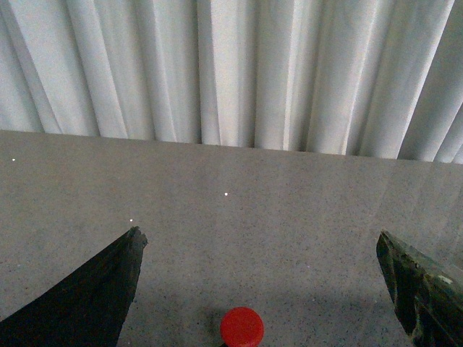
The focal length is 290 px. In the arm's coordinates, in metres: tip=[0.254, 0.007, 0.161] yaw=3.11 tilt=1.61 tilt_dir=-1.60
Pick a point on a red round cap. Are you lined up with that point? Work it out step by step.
Red round cap: pixel (241, 327)
Spot straight below the gripper: below the image
Error right in the image ≈ 0.005 m
Error up in the image ≈ 0.077 m
Image right, in the arm's axes = (cos(yaw), sin(yaw)) = (cos(3.11), sin(3.11)) = (-1.000, 0.032)
Image up, in the arm's axes = (-sin(yaw), cos(yaw)) = (-0.032, -1.000)
Move = error right × image right + error up × image up = 0.005 × (-1.000, 0.032) + 0.077 × (-0.032, -1.000) = (-0.007, -0.077) m
Target = tip + move = (0.254, 0.007) + (-0.007, -0.077) = (0.247, -0.070) m
Distance to move = √((-0.007)² + (-0.077)²) = 0.077 m
Lined up (within 0.02 m)? 0.077 ≥ 0.02, so no
